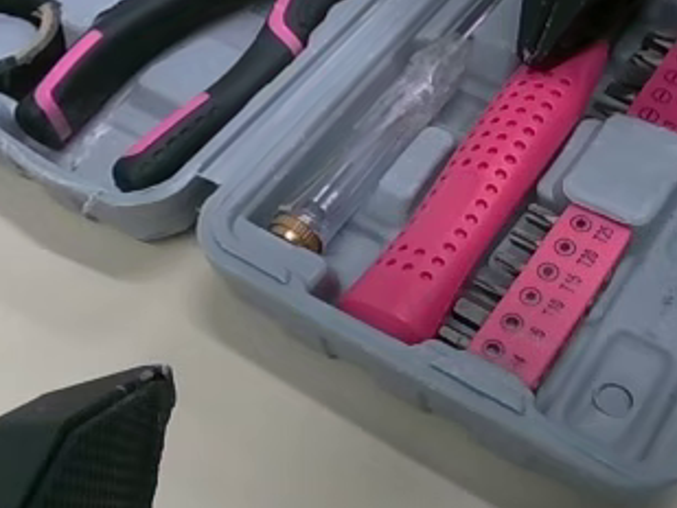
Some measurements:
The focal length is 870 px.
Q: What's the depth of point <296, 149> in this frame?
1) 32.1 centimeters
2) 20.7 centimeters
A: 2)
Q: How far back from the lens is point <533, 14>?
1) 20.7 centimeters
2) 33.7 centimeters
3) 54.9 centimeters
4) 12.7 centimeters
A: 1)
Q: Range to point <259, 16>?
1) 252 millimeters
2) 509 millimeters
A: 1)
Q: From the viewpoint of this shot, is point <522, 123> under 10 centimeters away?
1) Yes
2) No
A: 2)
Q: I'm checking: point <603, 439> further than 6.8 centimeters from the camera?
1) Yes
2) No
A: 1)
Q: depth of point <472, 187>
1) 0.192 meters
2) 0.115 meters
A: 1)
